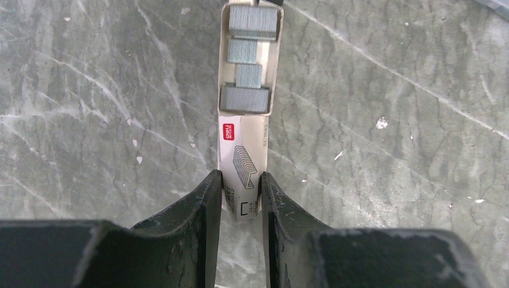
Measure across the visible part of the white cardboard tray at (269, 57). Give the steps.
Actual span ≈ 2.9 cm
Edges: (217, 108), (271, 111)
Span in the image = √((271 − 217)² + (111 − 108)²) = 54 px
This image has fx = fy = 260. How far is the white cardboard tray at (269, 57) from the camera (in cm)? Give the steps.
Depth = focal length × actual span / span in the image = 260 × 2.9 / 54 = 14.0 cm
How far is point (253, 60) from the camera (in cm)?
13.6
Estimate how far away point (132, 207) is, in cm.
16.3
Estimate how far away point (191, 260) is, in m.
0.068
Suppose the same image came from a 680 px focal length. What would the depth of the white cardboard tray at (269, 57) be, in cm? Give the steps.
Depth = focal length × actual span / span in the image = 680 × 2.9 / 54 = 36.5 cm
